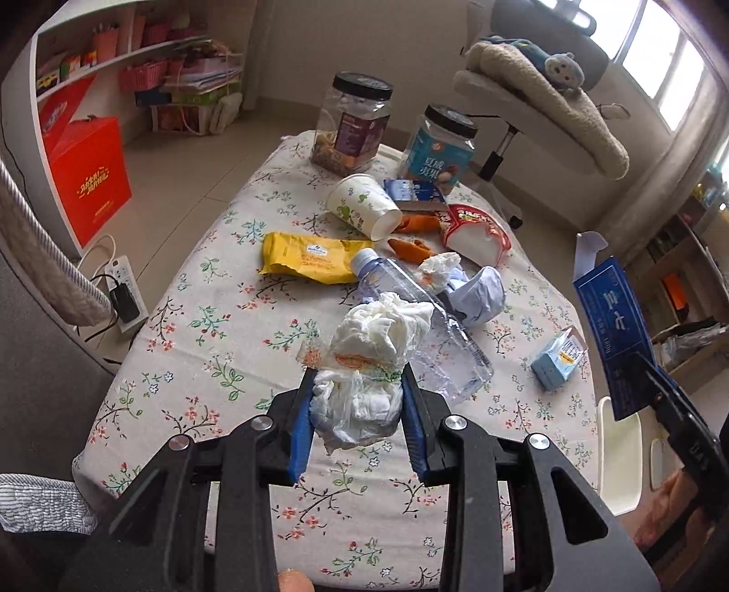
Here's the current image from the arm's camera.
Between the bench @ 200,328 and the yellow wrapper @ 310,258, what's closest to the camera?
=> That would be the bench.
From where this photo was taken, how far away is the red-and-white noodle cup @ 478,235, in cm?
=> 37.1 centimetres or so.
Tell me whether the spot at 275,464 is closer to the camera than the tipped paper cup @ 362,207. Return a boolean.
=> True
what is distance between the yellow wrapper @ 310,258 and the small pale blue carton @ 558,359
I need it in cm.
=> About 34.8 centimetres, straight-line.
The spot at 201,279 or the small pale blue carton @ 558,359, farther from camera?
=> It would be the small pale blue carton @ 558,359.
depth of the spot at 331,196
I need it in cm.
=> Its depth is about 35.0 centimetres.
